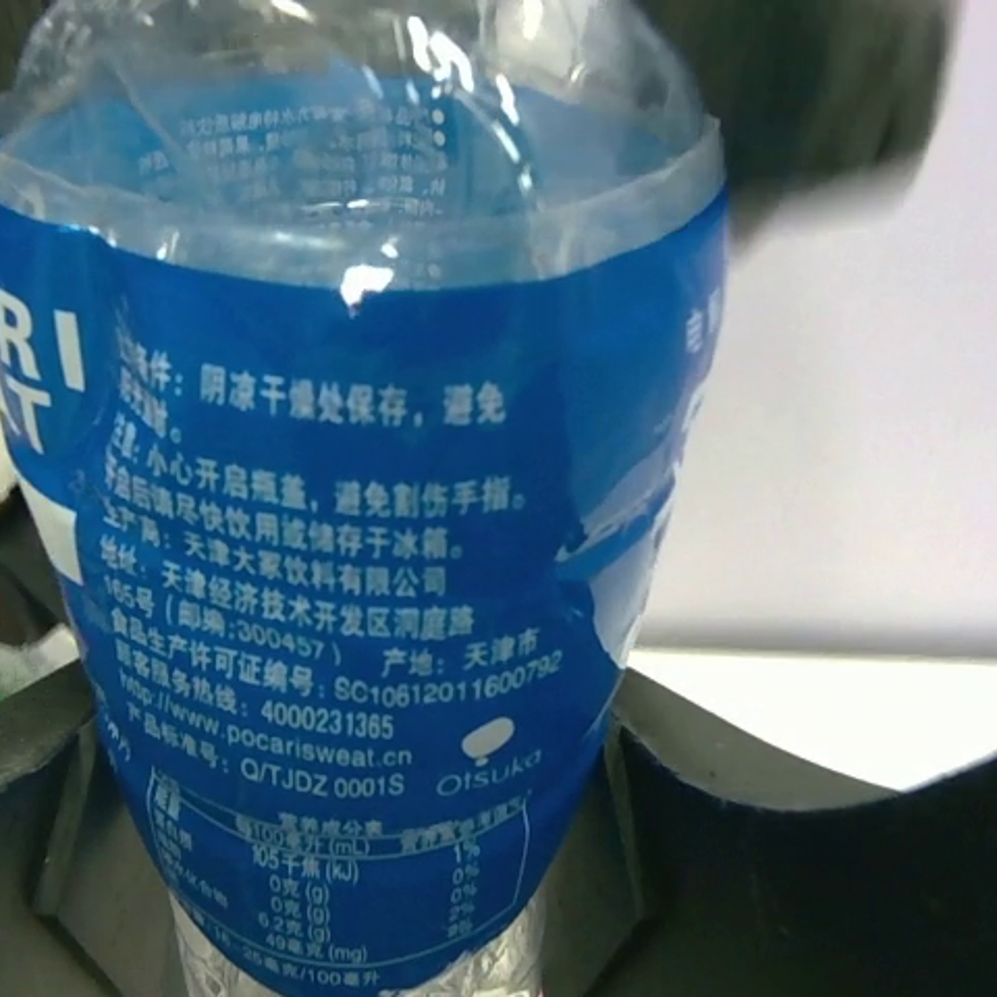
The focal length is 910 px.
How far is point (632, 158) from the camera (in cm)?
5.7
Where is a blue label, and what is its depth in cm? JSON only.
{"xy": [358, 482], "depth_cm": 5.6}
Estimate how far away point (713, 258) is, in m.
0.062
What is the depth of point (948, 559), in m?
0.644
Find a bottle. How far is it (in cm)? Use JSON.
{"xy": [352, 217], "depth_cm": 5.5}
